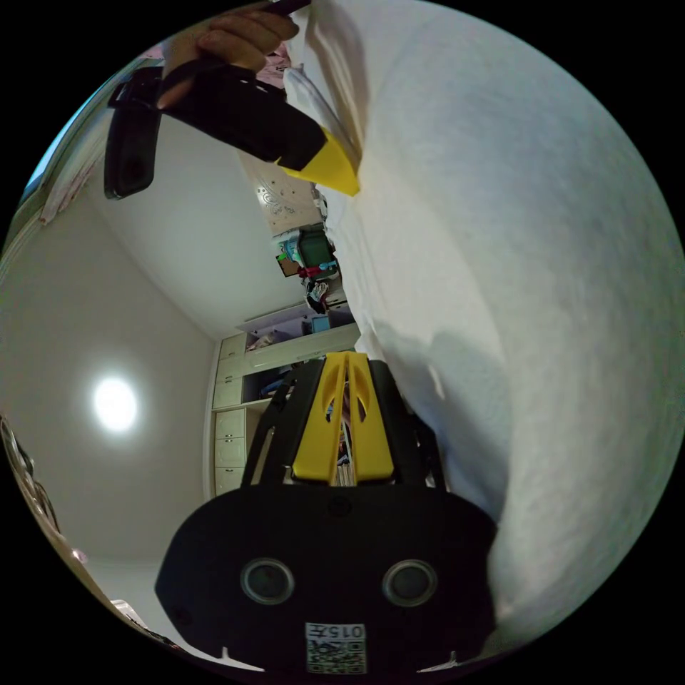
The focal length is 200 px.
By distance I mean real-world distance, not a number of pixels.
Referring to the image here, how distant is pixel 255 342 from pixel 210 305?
4.677ft

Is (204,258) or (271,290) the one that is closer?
(204,258)

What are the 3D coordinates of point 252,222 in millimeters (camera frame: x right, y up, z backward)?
(-1338, 1845, -2388)

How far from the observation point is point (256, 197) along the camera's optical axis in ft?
6.809

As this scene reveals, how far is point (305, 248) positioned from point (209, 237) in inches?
59.79

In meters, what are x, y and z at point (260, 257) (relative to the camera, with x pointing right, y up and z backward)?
(-1.390, 1.533, -2.934)

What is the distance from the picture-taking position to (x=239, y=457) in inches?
128.62

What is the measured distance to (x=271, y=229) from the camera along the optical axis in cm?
254.9

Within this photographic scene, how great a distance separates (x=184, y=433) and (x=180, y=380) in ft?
3.275

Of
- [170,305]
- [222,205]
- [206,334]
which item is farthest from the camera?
[206,334]

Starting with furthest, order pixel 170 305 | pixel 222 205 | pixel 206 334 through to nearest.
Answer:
pixel 206 334 > pixel 170 305 > pixel 222 205

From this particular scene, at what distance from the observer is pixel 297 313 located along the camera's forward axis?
4320 mm

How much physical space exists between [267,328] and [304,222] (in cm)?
271.0

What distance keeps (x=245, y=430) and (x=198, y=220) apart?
3.740 meters

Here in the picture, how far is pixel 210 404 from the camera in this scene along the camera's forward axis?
3680 millimetres

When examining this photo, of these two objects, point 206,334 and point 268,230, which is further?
point 206,334

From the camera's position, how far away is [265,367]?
13.278 ft

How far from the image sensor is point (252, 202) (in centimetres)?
212.3

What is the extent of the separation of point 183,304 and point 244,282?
143.5 centimetres

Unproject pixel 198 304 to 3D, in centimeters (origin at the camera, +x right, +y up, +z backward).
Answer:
(-291.2, 92.0, -332.9)

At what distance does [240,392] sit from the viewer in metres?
3.790

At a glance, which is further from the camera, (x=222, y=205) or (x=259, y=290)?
(x=259, y=290)

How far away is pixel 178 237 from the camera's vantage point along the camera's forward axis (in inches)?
83.06
